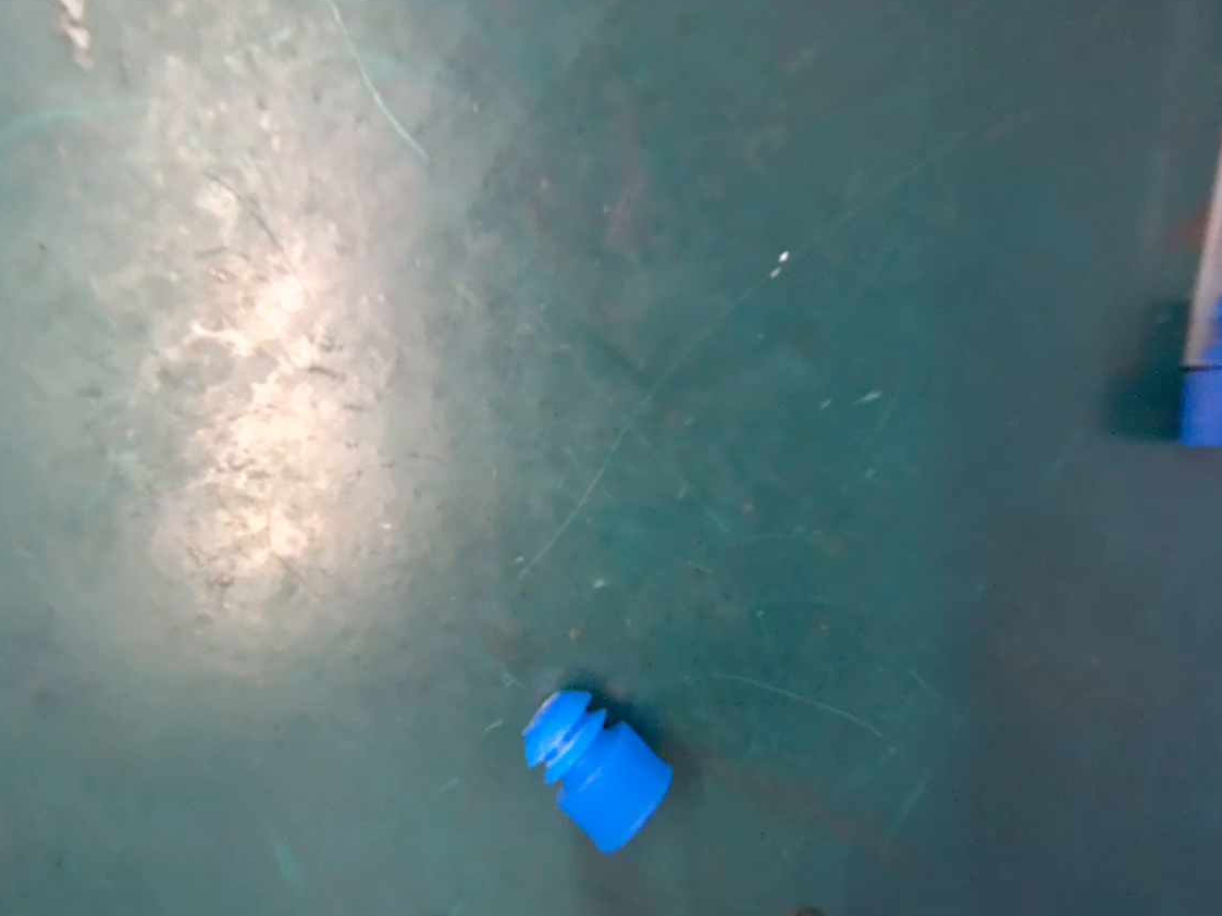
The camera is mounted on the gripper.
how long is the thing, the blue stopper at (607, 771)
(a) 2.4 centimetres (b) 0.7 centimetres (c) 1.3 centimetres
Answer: a
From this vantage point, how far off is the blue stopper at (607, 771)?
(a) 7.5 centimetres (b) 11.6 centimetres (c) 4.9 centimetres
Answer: b
